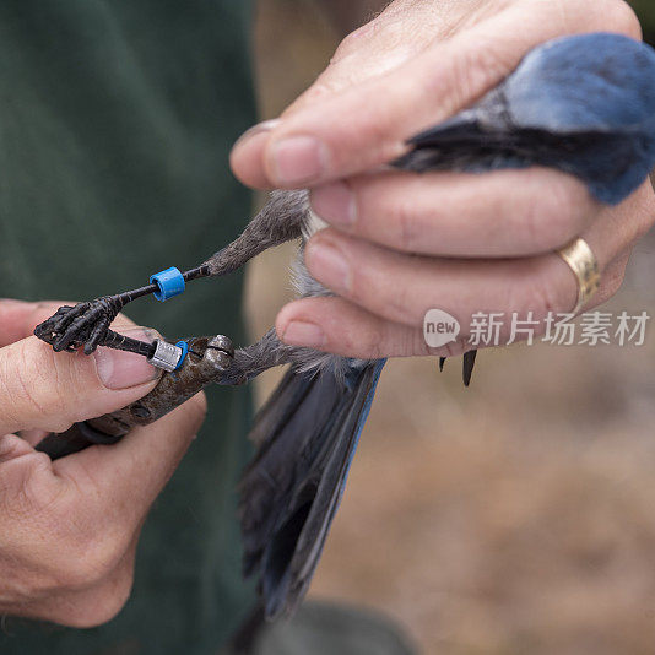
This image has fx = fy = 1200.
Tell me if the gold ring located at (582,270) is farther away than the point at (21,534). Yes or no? No.
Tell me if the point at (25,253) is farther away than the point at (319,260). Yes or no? Yes.
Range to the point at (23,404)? About 39.1 cm.
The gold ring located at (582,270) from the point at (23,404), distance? About 18.2 cm.
